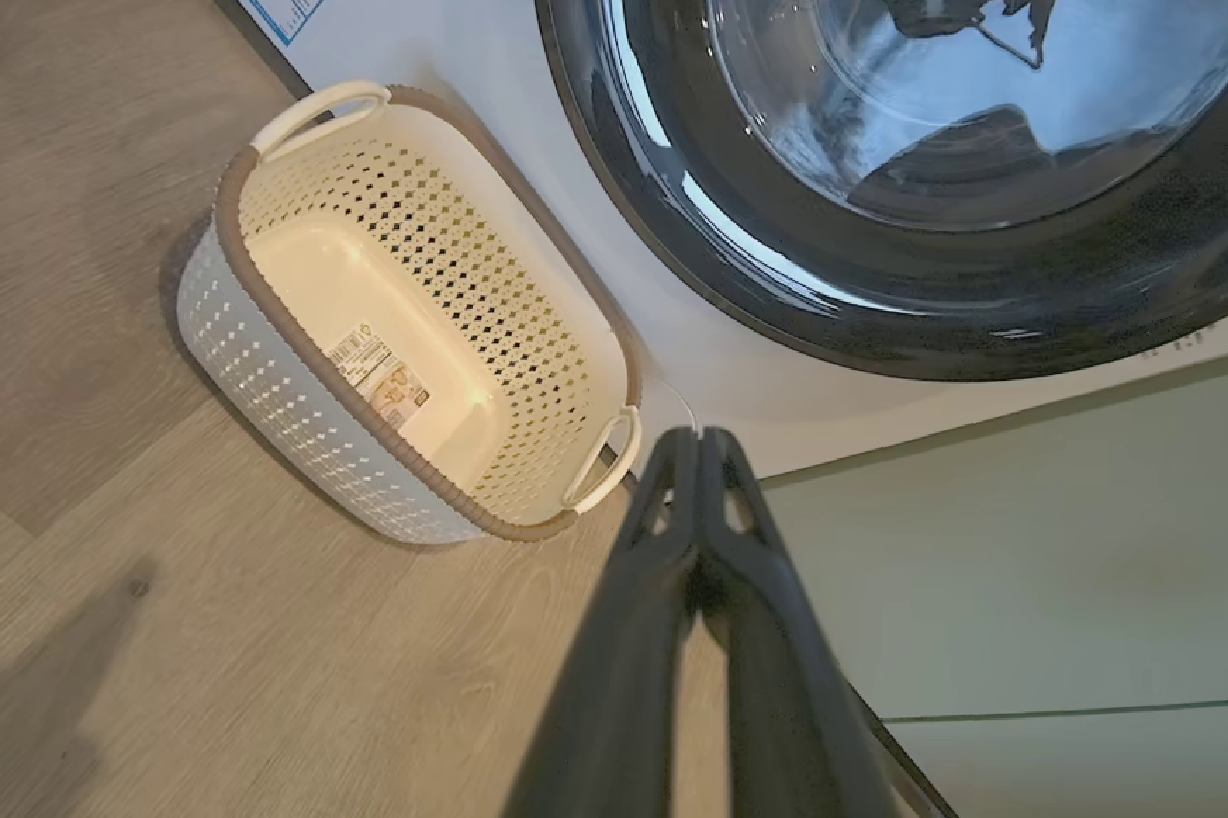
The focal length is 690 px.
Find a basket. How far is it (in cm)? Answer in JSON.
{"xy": [400, 321], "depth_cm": 56.4}
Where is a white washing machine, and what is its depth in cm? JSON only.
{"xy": [944, 197], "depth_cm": 43.3}
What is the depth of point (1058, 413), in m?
0.501
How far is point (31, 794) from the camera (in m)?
0.312
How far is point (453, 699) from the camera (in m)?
0.502
